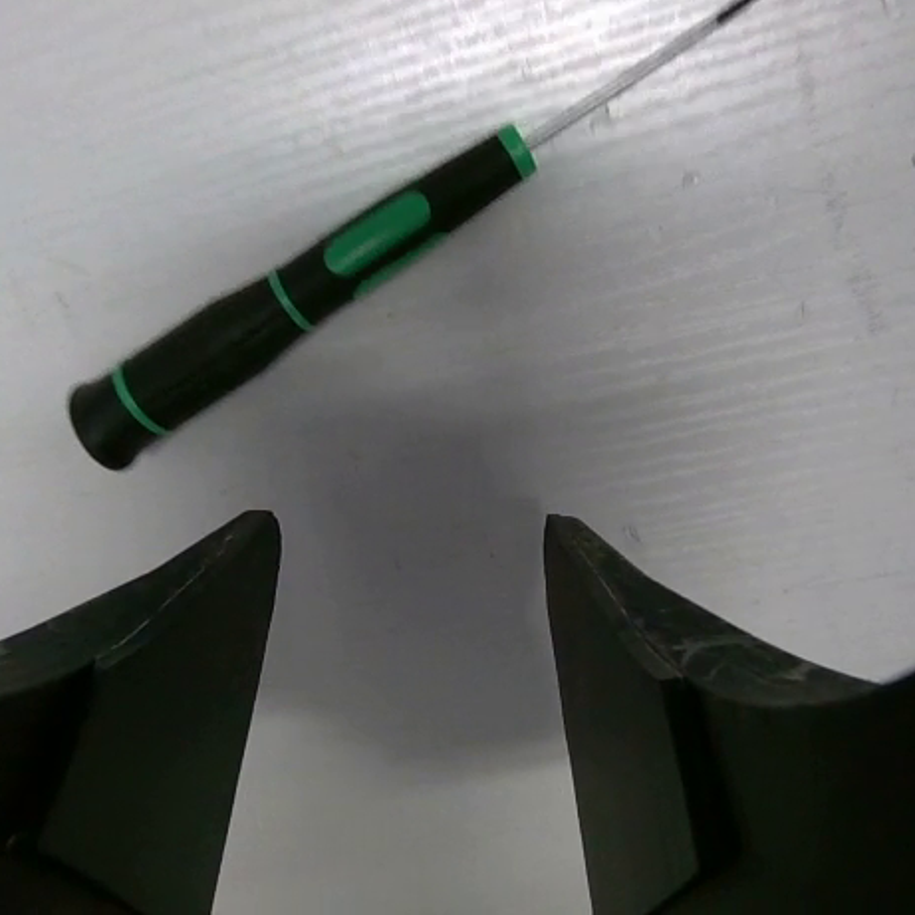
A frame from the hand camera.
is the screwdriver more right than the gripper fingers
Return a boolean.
False
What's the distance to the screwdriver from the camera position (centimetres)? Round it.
Approximately 14cm.
